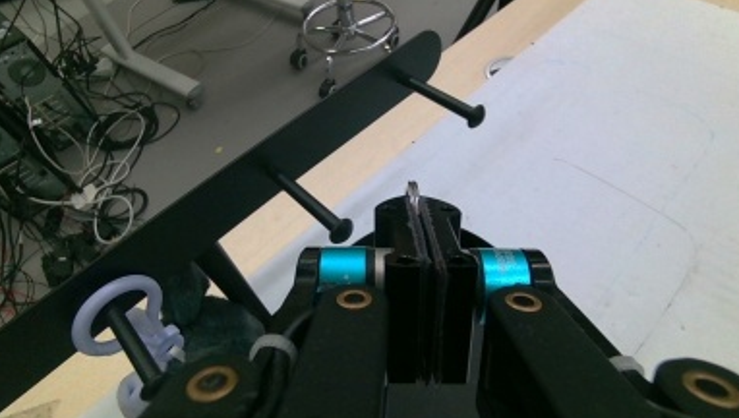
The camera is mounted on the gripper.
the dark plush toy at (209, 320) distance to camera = 19 cm
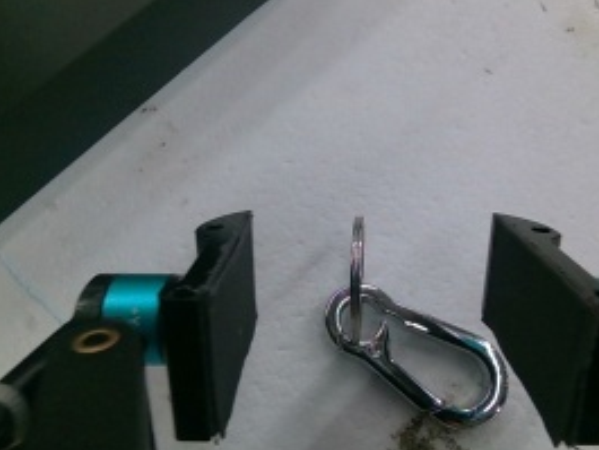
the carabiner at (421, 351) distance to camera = 13 cm
